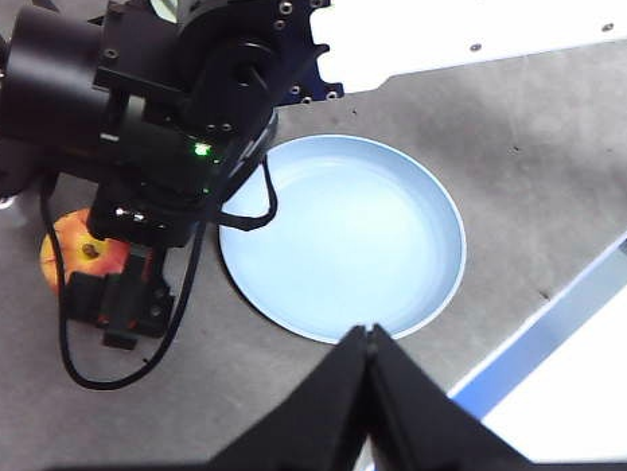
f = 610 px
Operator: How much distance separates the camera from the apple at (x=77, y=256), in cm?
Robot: 41.7 centimeters
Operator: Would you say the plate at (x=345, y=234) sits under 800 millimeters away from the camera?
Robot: yep
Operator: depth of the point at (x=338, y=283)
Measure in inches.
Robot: 18.8 inches
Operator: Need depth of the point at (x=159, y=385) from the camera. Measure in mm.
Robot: 432 millimeters
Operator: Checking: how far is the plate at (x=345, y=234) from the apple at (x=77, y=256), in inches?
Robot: 7.8 inches
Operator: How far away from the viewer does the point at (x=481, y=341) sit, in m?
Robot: 0.470 meters
